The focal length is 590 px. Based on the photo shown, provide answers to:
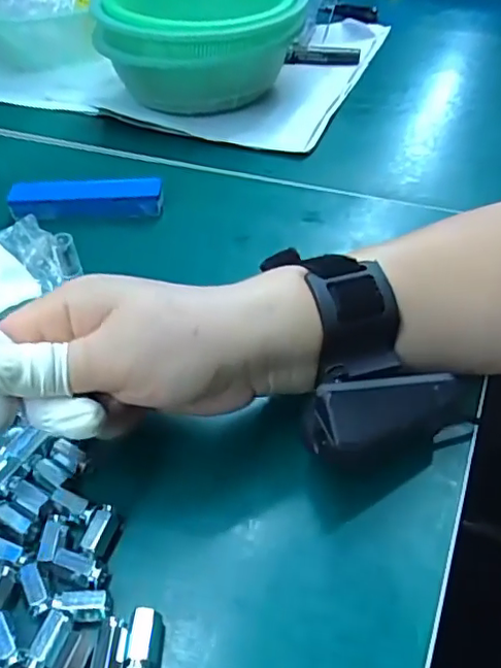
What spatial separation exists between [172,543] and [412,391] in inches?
4.88

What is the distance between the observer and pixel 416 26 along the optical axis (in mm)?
682

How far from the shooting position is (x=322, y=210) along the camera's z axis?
431 mm

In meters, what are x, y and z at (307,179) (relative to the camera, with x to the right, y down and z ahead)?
(0.043, -0.117, 0.456)

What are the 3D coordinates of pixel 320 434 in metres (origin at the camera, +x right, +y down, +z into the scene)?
(0.028, 0.042, 0.247)

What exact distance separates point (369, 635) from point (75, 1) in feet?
2.070

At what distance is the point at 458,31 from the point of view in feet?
2.215

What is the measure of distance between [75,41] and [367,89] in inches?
11.68

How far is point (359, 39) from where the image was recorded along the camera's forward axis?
25.06 inches

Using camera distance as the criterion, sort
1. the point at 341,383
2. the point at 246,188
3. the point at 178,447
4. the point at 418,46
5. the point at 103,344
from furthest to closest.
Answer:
1. the point at 418,46
2. the point at 246,188
3. the point at 178,447
4. the point at 341,383
5. the point at 103,344

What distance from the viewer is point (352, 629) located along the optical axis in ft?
0.747

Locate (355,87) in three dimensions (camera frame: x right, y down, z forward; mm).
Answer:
(97, -232, 572)

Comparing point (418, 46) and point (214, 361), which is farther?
point (418, 46)

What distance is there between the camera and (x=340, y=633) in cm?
22.6

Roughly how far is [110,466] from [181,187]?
0.251m

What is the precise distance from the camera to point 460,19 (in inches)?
27.71

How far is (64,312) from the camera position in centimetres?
23.3

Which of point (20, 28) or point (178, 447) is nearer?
point (178, 447)

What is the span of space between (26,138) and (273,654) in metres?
0.477

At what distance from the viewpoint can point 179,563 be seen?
0.249 metres

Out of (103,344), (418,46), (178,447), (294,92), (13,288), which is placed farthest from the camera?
(418,46)

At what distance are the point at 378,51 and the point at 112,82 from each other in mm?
273
